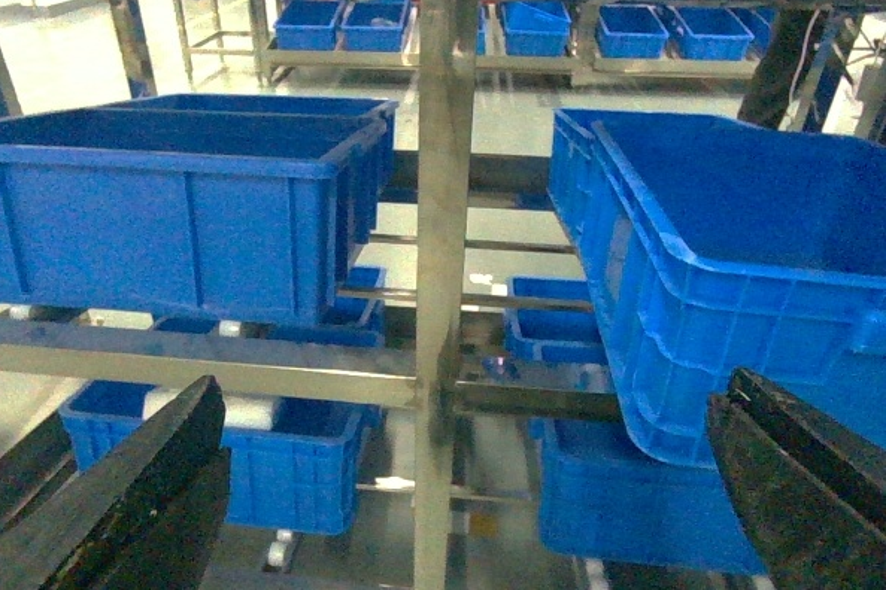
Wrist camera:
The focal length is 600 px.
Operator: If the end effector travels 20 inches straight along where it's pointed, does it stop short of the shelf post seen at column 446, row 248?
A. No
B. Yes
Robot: A
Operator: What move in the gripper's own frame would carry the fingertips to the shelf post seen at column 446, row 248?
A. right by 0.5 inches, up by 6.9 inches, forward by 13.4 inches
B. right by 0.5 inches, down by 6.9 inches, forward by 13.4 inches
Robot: B
